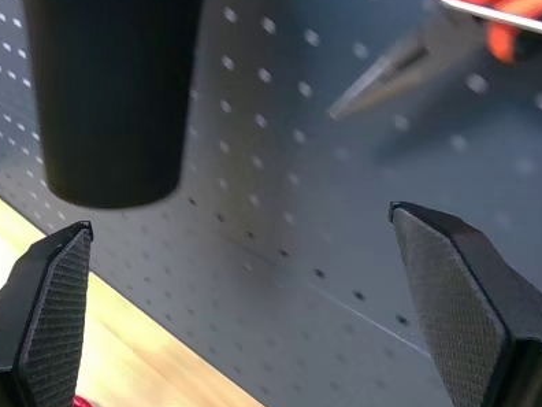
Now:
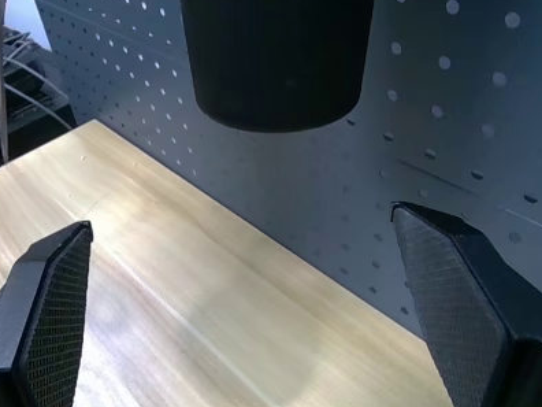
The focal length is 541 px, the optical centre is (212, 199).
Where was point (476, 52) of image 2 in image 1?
[278, 157]
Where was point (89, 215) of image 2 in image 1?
out of view
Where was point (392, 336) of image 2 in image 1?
[229, 392]
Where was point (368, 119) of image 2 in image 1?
[206, 202]
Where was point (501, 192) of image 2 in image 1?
[299, 268]
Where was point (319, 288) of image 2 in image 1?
[169, 348]
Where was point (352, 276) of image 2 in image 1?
[196, 337]
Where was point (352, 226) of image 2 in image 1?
[195, 293]
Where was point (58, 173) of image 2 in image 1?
out of view
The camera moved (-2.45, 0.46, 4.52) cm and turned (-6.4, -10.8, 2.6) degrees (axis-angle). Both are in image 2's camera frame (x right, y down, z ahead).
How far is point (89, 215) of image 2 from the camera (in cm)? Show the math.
Match in image 1: out of view, so can't triangulate
Estimated depth ~ 46.3 cm
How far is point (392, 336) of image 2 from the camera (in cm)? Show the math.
Match in image 1: (229, 392)
Lens distortion: small
With the camera's turn undone = (229, 392) rotated by (6.4, 10.8, -2.6) degrees = (338, 327)
Disparity in x = 338 - 392 = -54 px
Pixels from centre = 338 - 212 = 126 px
Depth = (focal length * move right - pixels from centre * move ahead) / disparity = (541 * (-2.45) - 126 * 4.52) / (-54) = (-1325.45 - 569.52) / (-54) = -1894.97 / (-54) = 35.1 cm
